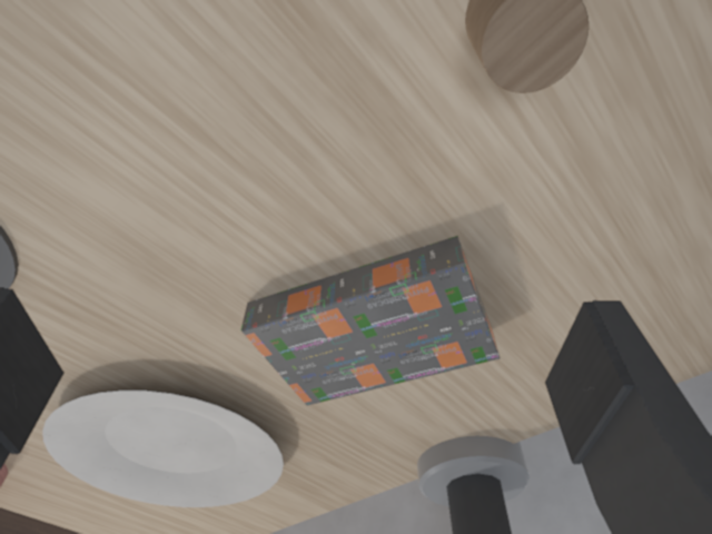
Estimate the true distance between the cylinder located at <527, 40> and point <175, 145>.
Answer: 153 millimetres
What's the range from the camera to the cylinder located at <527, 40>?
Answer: 158 millimetres
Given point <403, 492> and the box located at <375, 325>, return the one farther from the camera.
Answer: point <403, 492>
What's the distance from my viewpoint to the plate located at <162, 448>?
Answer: 394 millimetres
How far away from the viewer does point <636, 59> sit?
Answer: 195 millimetres
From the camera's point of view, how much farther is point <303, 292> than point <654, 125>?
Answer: 59 millimetres
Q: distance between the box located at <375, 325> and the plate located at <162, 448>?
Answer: 240 millimetres
